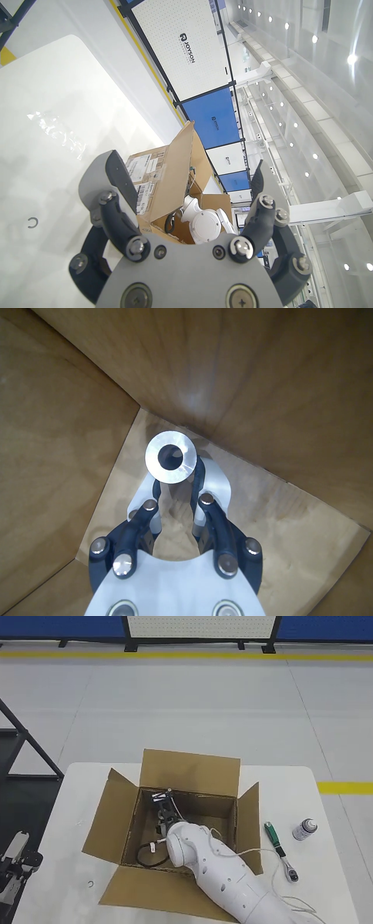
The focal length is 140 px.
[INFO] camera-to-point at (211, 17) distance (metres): 1.70
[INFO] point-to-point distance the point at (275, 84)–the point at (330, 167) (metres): 4.32
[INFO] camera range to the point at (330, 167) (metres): 4.62
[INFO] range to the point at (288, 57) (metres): 5.68
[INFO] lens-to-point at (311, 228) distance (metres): 5.38
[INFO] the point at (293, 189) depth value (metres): 5.97
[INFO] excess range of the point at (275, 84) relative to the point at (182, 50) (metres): 4.43
